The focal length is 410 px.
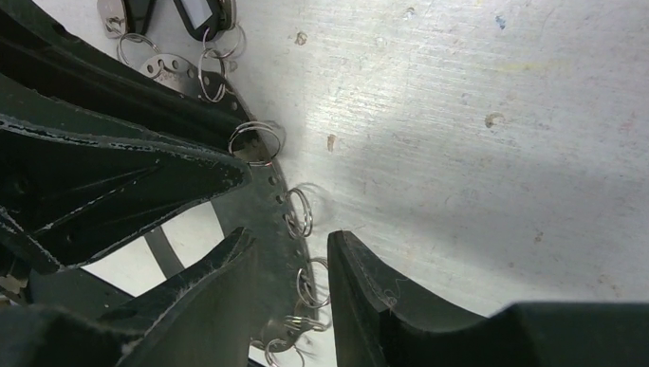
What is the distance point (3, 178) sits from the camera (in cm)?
12.4

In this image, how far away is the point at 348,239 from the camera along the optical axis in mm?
124

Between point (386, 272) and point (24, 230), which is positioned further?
point (24, 230)

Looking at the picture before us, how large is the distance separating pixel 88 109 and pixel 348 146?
99 millimetres

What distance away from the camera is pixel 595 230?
142mm

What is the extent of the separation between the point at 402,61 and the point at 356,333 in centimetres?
10.0

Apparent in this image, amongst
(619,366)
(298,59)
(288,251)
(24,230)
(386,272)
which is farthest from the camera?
(288,251)

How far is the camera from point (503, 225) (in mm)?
155

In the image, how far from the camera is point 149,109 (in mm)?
154

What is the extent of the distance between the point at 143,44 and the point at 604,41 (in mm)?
189

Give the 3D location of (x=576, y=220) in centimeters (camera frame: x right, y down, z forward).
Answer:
(8.5, 1.2, 14.3)

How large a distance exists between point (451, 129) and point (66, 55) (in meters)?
0.14

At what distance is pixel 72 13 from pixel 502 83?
217 millimetres

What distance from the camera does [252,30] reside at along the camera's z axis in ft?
0.56

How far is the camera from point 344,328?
0.10 m

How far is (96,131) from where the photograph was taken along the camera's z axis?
0.13 meters

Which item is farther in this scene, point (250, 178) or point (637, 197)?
point (250, 178)

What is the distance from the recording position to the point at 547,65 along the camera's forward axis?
0.427 ft

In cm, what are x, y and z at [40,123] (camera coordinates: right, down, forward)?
(-8.3, -1.7, 11.4)

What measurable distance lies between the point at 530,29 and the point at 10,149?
16.7 centimetres

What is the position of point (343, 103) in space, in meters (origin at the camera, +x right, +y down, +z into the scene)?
(0.007, -0.032, 0.164)

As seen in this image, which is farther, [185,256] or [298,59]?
[185,256]

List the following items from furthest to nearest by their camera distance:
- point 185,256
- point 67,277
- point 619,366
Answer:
point 67,277, point 185,256, point 619,366
